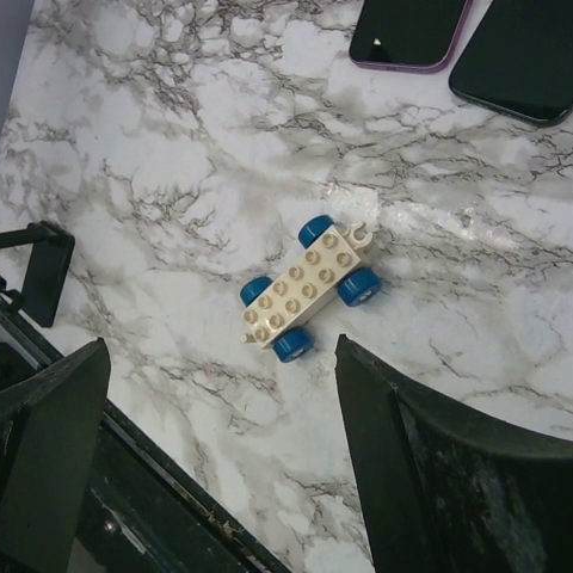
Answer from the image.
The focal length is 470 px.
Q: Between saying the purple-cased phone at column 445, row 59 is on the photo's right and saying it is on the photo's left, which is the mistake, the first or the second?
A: The second
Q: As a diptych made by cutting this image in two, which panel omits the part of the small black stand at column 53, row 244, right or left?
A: Right
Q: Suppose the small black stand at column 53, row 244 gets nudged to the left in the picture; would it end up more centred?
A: No
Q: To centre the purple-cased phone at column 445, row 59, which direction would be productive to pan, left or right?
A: Right
